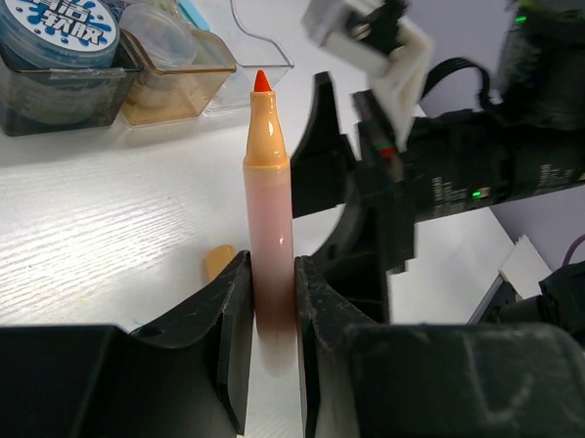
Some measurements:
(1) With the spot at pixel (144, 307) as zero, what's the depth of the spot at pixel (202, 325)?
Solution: Around -16.6 cm
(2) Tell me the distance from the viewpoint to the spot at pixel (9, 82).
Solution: Around 21.1 cm
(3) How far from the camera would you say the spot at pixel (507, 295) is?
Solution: Around 55.5 cm
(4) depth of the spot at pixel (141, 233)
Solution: Around 26.8 cm
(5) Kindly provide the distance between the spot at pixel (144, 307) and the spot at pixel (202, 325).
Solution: Around 18.7 cm
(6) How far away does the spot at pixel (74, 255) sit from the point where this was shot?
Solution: Around 23.5 cm
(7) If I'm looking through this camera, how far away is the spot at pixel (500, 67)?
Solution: Around 18.1 cm
